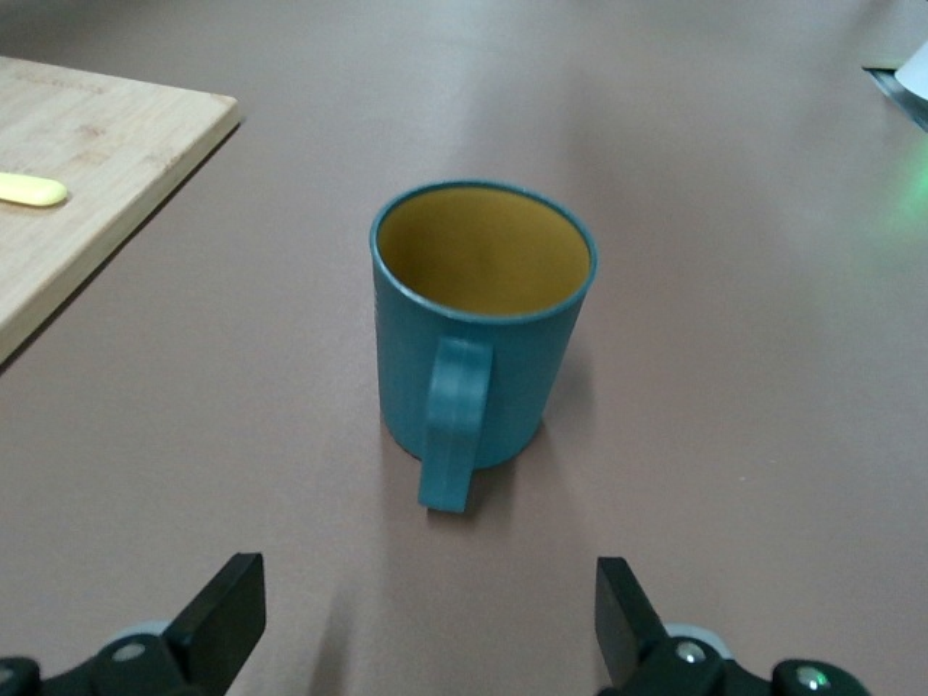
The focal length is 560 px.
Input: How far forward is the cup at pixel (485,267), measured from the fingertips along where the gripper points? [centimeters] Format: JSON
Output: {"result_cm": 8.7}
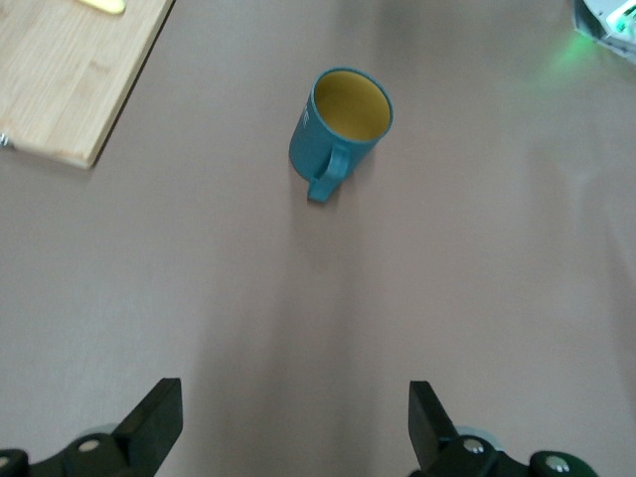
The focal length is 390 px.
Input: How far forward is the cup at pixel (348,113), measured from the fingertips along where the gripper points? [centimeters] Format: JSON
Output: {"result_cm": 24.6}
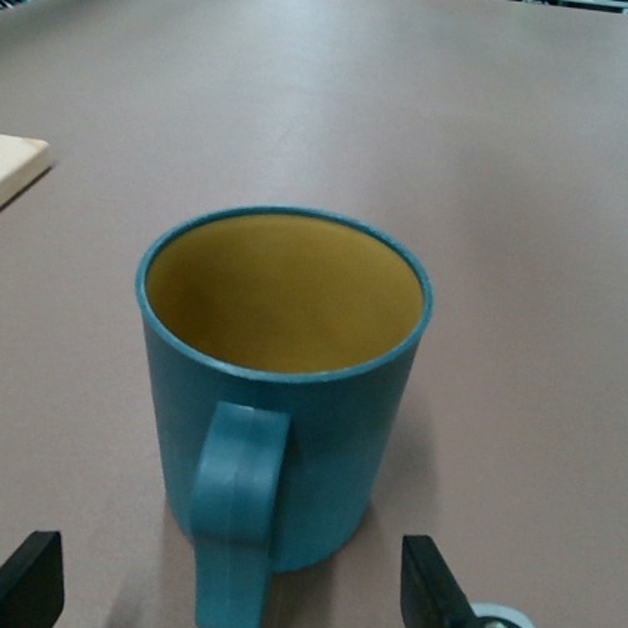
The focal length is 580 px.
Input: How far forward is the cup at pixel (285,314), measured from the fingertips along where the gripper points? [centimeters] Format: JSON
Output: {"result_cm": 4.4}
